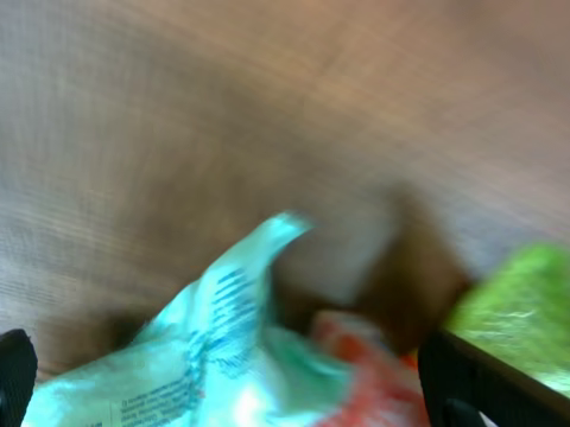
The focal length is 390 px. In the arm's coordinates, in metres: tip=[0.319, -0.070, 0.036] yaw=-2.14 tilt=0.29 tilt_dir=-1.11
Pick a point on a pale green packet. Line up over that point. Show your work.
Pale green packet: pixel (213, 368)
Where the gripper would land: (217, 320)
Gap right in the image ~ -0.002 m
Gap up in the image ~ -0.013 m
Image right, in the arm's axes = (cos(yaw), sin(yaw)) = (cos(-2.14), sin(-2.14)) = (-0.539, -0.842)
Image up, in the arm's axes = (-sin(yaw), cos(yaw)) = (0.842, -0.539)
Move = gap right * image right + gap up * image up = -0.002 * (-0.539, -0.842) + (-0.013) * (0.842, -0.539) = (-0.010, 0.009) m
Target = tip + move = (0.319, -0.070) + (-0.010, 0.009) = (0.309, -0.061) m
Length of the move = sqrt((-0.010)**2 + 0.009**2) = 0.013 m
Already lined up (within 0.02 m)? 0.013 < 0.02, so yes
